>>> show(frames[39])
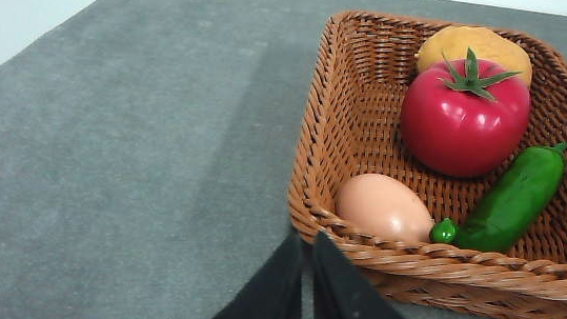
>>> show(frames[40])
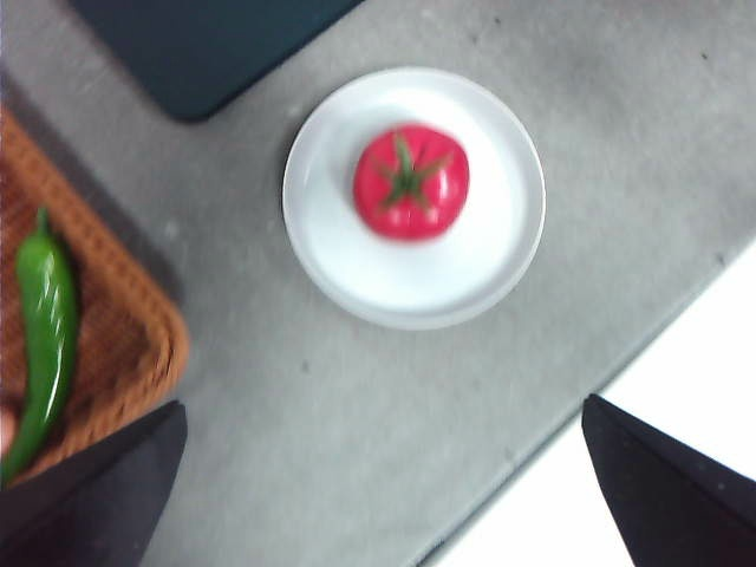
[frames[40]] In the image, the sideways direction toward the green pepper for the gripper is left.
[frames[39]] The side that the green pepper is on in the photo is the right.
